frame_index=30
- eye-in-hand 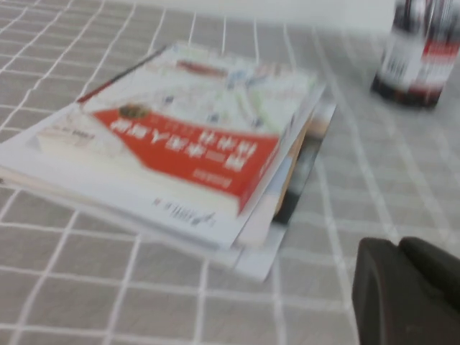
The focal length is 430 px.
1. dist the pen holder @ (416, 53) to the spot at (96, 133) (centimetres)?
~36.0 centimeters
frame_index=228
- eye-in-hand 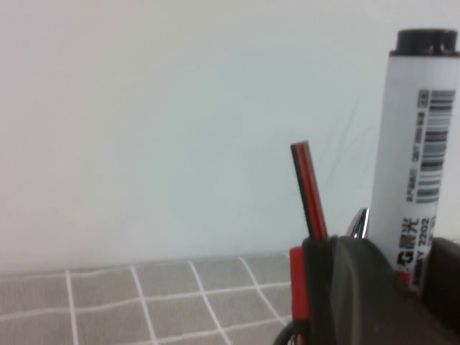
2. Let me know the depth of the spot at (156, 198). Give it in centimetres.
~35.7 centimeters
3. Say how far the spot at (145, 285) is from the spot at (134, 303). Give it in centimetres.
~2.3 centimeters
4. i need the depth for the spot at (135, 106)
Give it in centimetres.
~31.7 centimeters
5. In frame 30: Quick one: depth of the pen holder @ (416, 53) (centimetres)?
~49.1 centimeters
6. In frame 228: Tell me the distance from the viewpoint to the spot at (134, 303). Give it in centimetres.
~34.5 centimeters
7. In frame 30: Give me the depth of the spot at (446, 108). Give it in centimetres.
~54.2 centimeters
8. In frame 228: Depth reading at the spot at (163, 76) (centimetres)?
~31.4 centimeters
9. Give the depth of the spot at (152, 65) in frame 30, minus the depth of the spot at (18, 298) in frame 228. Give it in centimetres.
15.0 centimeters
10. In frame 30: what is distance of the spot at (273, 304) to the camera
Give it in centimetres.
~28.1 centimeters
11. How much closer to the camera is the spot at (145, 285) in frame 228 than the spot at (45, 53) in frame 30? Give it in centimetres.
18.1 centimeters
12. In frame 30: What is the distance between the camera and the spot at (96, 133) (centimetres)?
~36.0 centimeters
